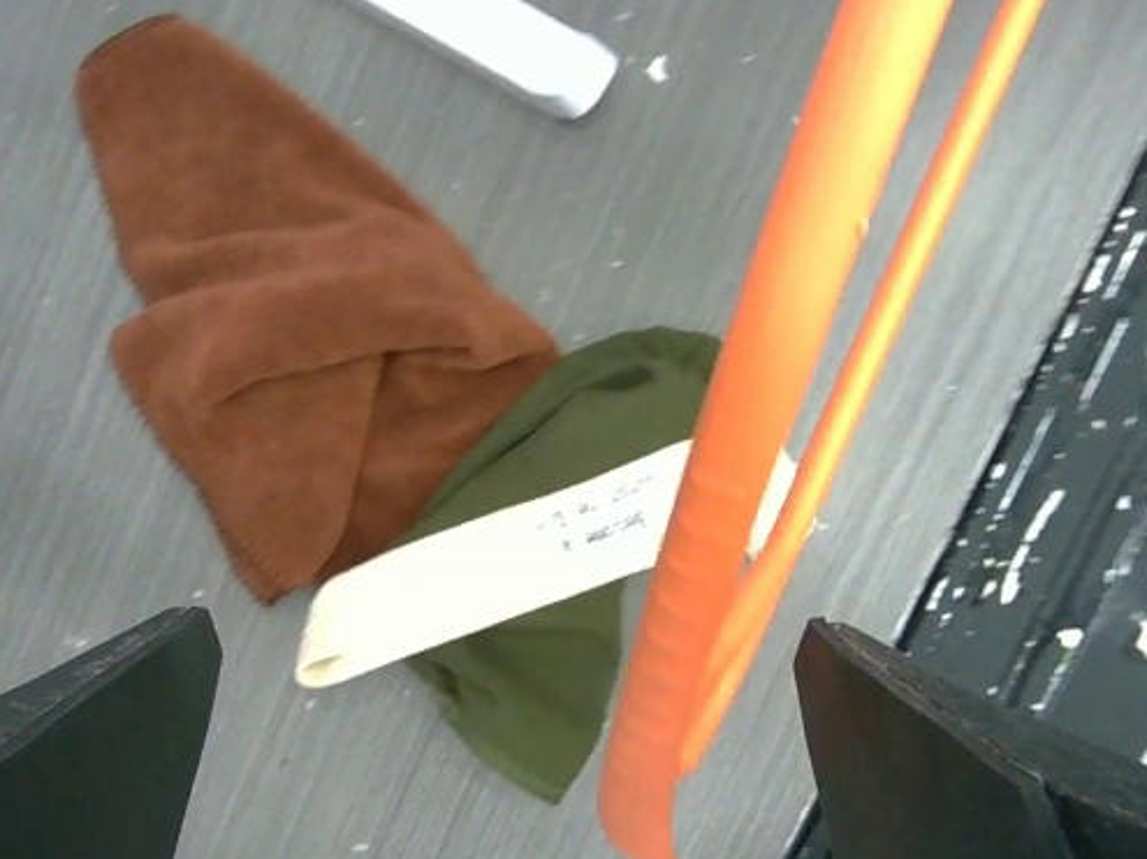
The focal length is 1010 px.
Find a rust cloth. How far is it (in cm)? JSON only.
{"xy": [330, 353], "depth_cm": 38.9}
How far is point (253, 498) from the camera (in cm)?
42.0
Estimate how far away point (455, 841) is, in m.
0.450
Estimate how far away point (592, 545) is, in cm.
38.1
